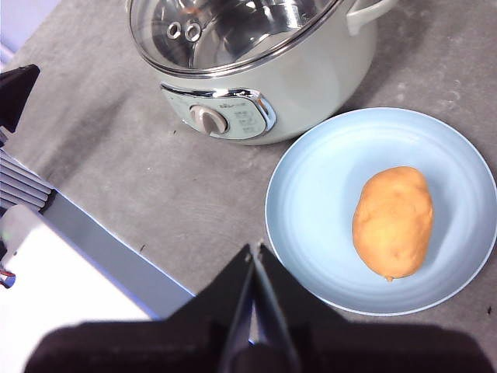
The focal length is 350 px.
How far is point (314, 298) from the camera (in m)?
0.09
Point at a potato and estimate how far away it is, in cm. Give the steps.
Location: (392, 223)
Edge pixels: (381, 275), (405, 166)
Size in pixels = sqrt((405 - 381)^2 + (275 - 166)^2) = 112 px
True size: about 9.2 cm
Depth = focal length * true size / size in pixels = 350 * 9.2 / 112 = 28.7 cm
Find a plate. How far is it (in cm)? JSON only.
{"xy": [321, 174], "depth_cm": 37.1}
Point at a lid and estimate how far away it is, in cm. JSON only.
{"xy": [185, 36], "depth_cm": 38.8}
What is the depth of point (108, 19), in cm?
64.0
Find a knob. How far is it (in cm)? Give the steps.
Location: (210, 122)
Edge pixels: (190, 113), (227, 129)
Size in pixels = sqrt((227 - 190)^2 + (129 - 113)^2) = 40 px
True size: about 3.9 cm
Depth = focal length * true size / size in pixels = 350 * 3.9 / 40 = 34.1 cm
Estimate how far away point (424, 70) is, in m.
0.38
